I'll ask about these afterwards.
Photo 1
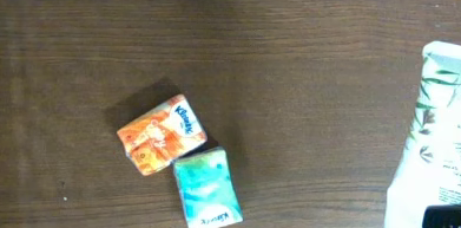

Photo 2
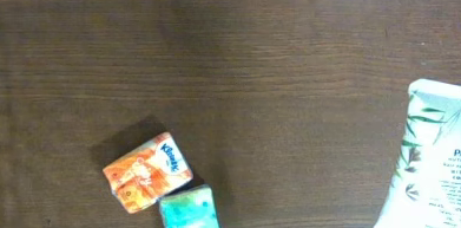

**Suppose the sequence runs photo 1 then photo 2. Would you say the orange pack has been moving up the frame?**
no

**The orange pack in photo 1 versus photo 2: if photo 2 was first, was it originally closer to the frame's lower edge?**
yes

